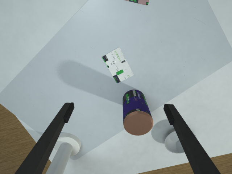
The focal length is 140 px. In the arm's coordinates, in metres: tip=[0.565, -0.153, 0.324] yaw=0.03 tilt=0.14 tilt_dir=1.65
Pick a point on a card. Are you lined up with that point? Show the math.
Card: pixel (118, 65)
Spot straight below the gripper: (119, 57)
Offset right in the picture ≈ -0.005 m
Offset up in the picture ≈ -0.021 m
Picture right, in the arm's axes = (cos(yaw), sin(yaw)) = (cos(0.03), sin(0.03)) = (1.000, 0.030)
Picture up, in the arm's axes = (-sin(yaw), cos(yaw)) = (-0.030, 1.000)
Move = offset right × picture right + offset up × picture up = -0.005 × (1.000, 0.030) + (-0.021) × (-0.030, 1.000) = (-0.004, -0.021) m
Target = tip + move = (0.565, -0.153) + (-0.004, -0.021) = (0.561, -0.174) m
Distance to move = √((-0.004)² + (-0.021)²) = 0.021 m
Lined up (within 0.02 m)? 0.021 ≥ 0.02, so no
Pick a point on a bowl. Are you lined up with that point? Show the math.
Bowl: pixel (173, 143)
Spot straight below the gripper: (119, 57)
Offset right in the picture ≈ 0.187 m
Offset up in the picture ≈ -0.287 m
Picture right, in the arm's axes = (cos(yaw), sin(yaw)) = (cos(0.03), sin(0.03)) = (1.000, 0.030)
Picture up, in the arm's axes = (-sin(yaw), cos(yaw)) = (-0.030, 1.000)
Move = offset right × picture right + offset up × picture up = 0.187 × (1.000, 0.030) + (-0.287) × (-0.030, 1.000) = (0.196, -0.281) m
Target = tip + move = (0.565, -0.153) + (0.196, -0.281) = (0.761, -0.434) m
Distance to move = √(0.196² + (-0.281)²) = 0.343 m
Lined up (within 0.02 m)? 0.343 ≥ 0.02, so no
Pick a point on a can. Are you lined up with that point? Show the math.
Can: pixel (136, 113)
Spot straight below the gripper: (119, 57)
Offset right in the picture ≈ 0.037 m
Offset up in the picture ≈ -0.094 m
Picture right, in the arm's axes = (cos(yaw), sin(yaw)) = (cos(0.03), sin(0.03)) = (1.000, 0.030)
Picture up, in the arm's axes = (-sin(yaw), cos(yaw)) = (-0.030, 1.000)
Move = offset right × picture right + offset up × picture up = 0.037 × (1.000, 0.030) + (-0.094) × (-0.030, 1.000) = (0.040, -0.093) m
Target = tip + move = (0.565, -0.153) + (0.040, -0.093) = (0.605, -0.246) m
Distance to move = √(0.040² + (-0.093)²) = 0.101 m
Lined up (within 0.02 m)? 0.101 ≥ 0.02, so no
